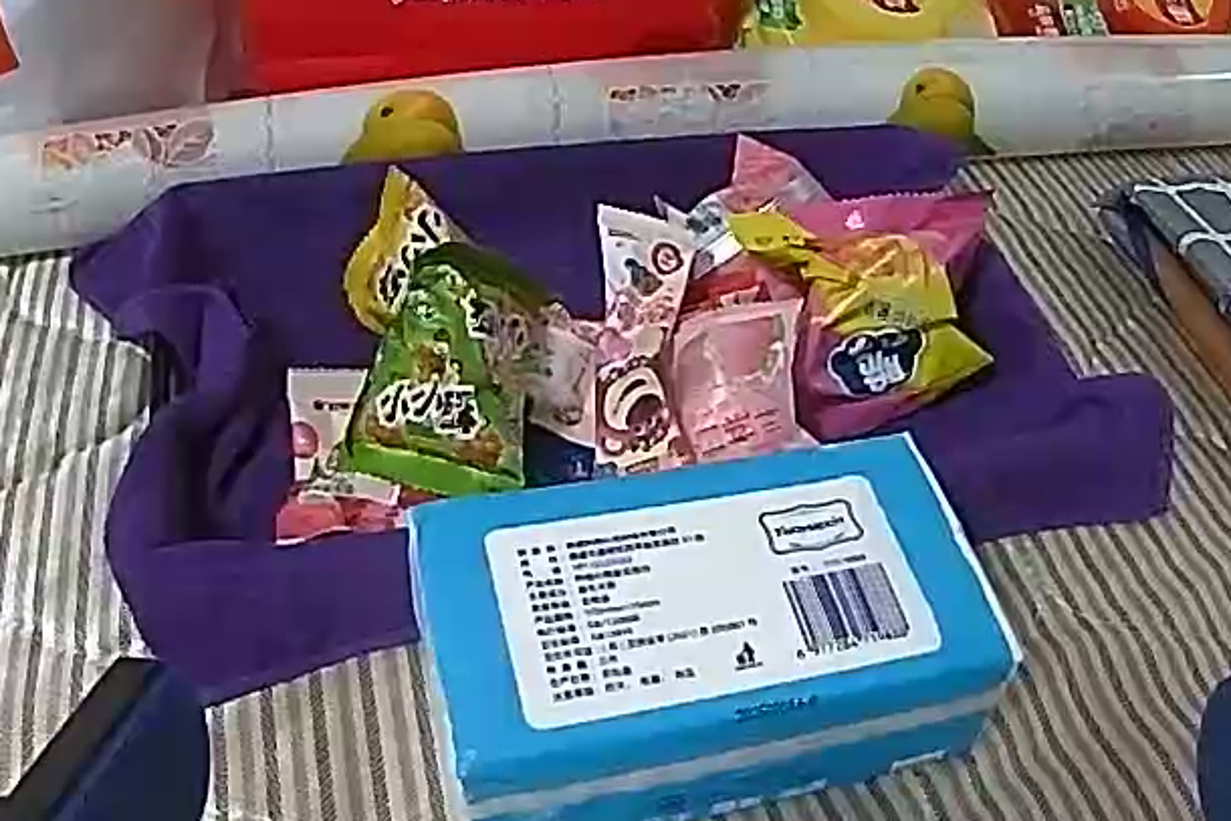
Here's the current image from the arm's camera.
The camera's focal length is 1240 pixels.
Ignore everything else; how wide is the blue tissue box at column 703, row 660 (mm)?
I'd put it at 100 mm.
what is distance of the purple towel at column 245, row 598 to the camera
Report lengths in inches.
13.5 in, roughly.
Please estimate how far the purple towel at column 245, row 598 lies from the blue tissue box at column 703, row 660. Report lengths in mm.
roughly 139 mm
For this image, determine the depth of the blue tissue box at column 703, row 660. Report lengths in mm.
Its depth is about 315 mm.
